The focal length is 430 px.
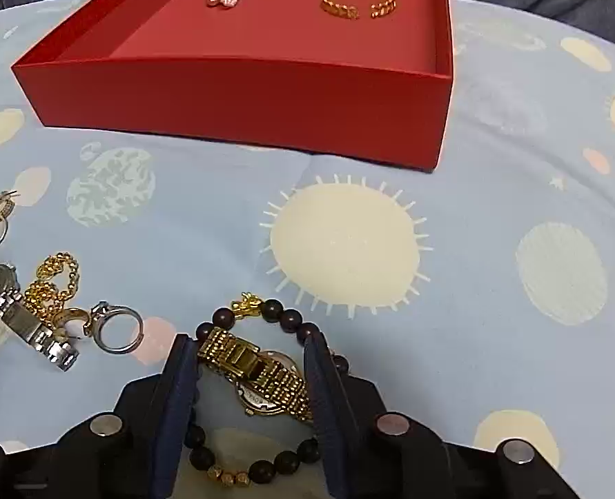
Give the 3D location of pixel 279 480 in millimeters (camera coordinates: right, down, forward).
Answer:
(-6, 72, 118)

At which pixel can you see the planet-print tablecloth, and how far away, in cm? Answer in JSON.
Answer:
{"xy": [593, 200], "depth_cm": 17.7}

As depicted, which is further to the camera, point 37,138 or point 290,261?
point 37,138

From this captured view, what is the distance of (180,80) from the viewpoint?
6.95 inches

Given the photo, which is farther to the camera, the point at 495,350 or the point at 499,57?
the point at 499,57

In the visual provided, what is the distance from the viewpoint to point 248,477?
0.118 m

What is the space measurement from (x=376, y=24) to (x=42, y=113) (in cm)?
23.5

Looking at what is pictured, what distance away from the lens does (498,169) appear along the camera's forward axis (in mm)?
189

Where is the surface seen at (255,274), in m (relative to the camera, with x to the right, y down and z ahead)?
(-0.020, 0.010, 0.162)

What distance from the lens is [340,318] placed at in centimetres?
15.0

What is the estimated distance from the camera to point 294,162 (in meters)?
0.195

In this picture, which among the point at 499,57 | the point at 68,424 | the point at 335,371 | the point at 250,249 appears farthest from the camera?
the point at 499,57

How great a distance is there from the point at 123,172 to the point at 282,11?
0.622ft

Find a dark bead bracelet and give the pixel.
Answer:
[289,321]

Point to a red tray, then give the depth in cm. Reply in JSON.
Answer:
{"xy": [248, 97], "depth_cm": 17.7}

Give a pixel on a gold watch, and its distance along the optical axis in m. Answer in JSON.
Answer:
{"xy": [258, 373], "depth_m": 0.133}

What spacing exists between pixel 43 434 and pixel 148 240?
3.65 inches

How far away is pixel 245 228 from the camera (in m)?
0.174

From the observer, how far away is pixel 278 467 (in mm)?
119

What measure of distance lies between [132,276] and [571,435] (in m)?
0.181

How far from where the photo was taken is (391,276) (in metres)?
0.160
